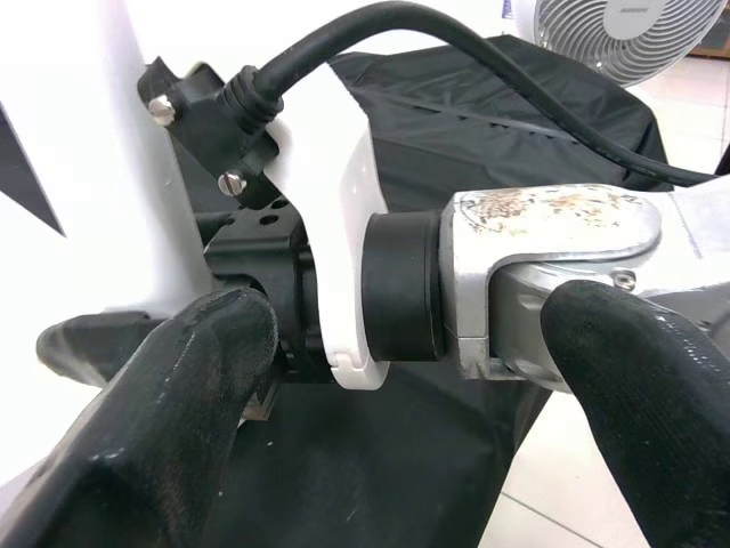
Is the fan less than 26 cm away from where the picture was taken? True or false?
Answer:
False.
In this picture, how far from the camera is the spot at pixel column 104, row 303?
Answer:
Approx. 14.0 cm.
If I'm looking through this camera, how far away is the spot at pixel column 361, row 385?
Answer:
Approx. 13.1 cm.
